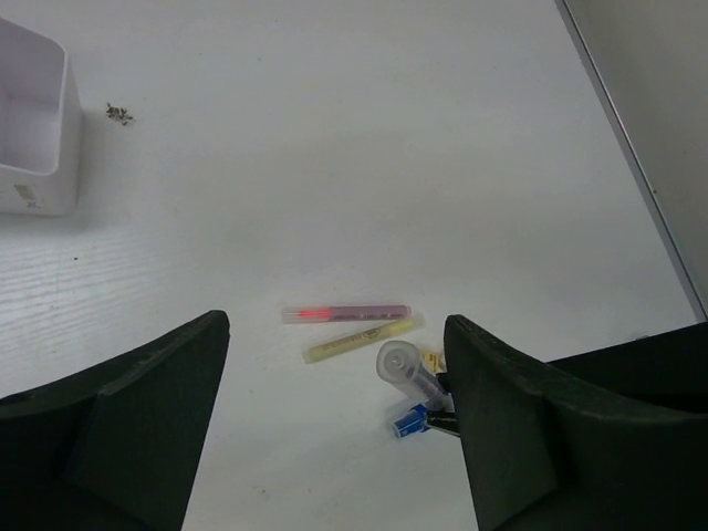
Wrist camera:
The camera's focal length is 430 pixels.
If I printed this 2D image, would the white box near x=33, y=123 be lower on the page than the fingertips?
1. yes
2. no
2
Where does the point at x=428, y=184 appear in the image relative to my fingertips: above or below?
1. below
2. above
2
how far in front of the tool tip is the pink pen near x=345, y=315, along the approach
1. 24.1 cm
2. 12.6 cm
2
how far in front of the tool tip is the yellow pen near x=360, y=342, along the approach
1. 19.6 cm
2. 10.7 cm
2
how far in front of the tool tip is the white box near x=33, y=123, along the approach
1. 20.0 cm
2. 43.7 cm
1
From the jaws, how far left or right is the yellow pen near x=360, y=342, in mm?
right: 14 mm
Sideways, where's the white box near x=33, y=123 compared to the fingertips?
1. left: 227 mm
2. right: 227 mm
1
